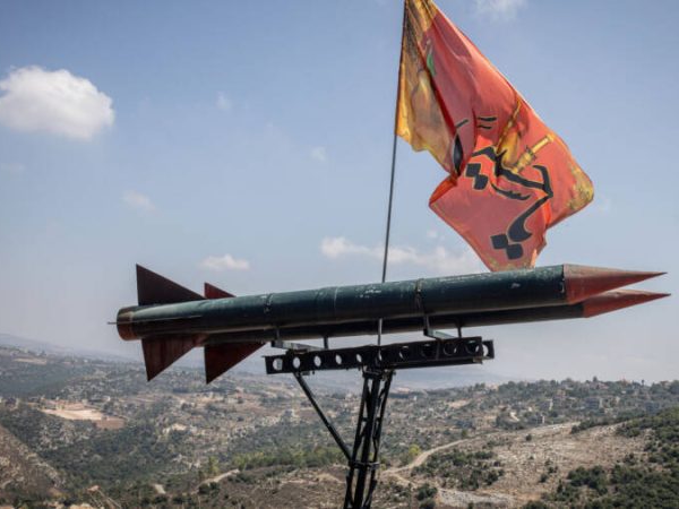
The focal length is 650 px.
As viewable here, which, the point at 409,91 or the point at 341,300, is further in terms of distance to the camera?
the point at 409,91

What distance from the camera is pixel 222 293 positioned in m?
14.5

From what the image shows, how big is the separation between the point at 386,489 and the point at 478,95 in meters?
38.9

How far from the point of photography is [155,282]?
15.2 metres

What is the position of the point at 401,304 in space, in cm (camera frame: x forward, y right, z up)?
(1181, 112, -91)

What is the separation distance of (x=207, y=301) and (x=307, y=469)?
45.6 metres

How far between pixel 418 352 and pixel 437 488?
37.7 m

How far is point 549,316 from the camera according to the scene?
11558 millimetres

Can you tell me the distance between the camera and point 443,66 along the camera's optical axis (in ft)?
47.6

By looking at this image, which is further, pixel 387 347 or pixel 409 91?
pixel 409 91

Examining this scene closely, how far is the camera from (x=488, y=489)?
44404 millimetres

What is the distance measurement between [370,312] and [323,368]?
171cm

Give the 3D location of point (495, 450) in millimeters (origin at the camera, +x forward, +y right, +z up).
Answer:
(54404, 13067, -16484)

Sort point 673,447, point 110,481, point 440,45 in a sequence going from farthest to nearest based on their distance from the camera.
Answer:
point 110,481, point 673,447, point 440,45

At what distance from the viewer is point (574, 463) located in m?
46.7

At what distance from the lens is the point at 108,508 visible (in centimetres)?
4465

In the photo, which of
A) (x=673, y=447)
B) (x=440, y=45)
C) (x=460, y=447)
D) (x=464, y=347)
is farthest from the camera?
(x=460, y=447)

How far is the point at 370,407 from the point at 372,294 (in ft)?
7.02

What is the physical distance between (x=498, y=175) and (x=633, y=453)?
135ft

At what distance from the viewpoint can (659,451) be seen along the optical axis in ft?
150

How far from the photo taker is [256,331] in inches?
551

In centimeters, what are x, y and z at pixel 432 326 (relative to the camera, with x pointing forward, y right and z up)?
(1235, 178, -137)

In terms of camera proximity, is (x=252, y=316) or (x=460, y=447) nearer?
(x=252, y=316)
